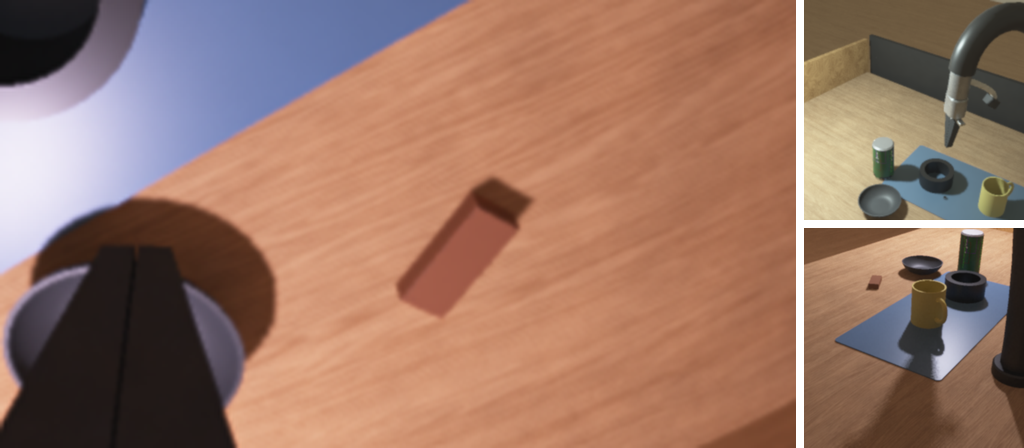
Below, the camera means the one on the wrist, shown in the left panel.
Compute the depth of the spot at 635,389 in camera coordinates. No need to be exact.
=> around 19in
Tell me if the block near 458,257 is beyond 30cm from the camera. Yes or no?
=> yes
